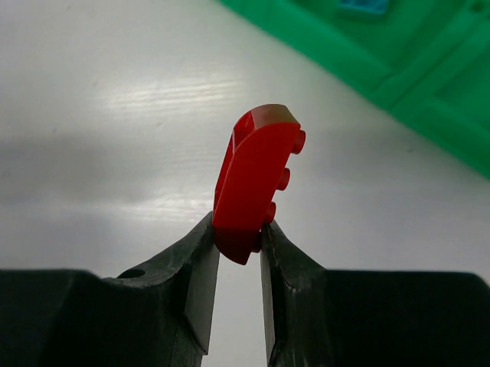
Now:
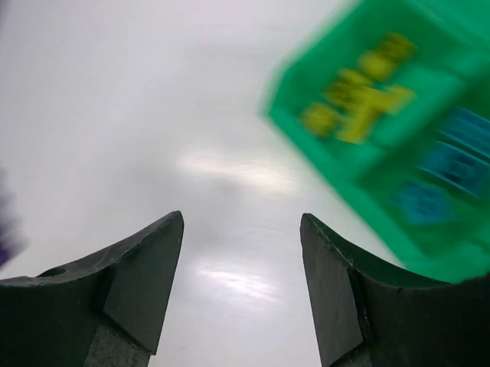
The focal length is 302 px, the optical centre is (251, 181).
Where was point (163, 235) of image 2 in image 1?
on the gripper
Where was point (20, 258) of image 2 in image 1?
out of view
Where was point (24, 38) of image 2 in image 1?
out of view
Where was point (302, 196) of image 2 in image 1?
[209, 49]
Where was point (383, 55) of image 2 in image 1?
out of view
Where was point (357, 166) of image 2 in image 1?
out of view
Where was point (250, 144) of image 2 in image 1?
out of view
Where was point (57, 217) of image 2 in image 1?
out of view
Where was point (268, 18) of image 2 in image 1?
out of view
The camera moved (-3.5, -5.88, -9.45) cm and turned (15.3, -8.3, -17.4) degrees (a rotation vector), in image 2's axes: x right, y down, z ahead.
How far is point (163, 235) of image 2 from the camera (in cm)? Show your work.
Match in image 1: it moves with the camera, so can't triangulate
Depth: about 11.9 cm
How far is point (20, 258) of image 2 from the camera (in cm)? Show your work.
Match in image 1: out of view, so can't triangulate
Depth: about 49.4 cm
